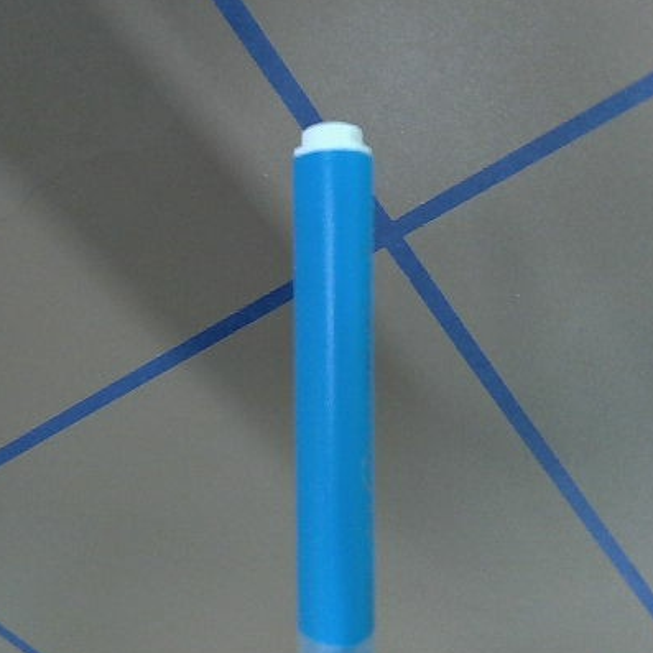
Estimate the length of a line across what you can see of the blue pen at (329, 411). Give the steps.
True span ≈ 1.4 cm
Endpoints: (297, 411), (372, 411)
Span in the image = 372 − 297 = 75 px
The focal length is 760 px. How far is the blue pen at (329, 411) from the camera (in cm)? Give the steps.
Distance from the camera = focal length × true span / span in the image = 760 × 1.4 / 75 = 14.2 cm
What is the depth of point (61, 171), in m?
0.36
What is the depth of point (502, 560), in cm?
49.0
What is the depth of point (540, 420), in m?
0.43
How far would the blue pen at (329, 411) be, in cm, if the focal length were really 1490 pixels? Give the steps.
Distance from the camera = focal length × true span / span in the image = 1490 × 1.4 / 75 = 27.8 cm
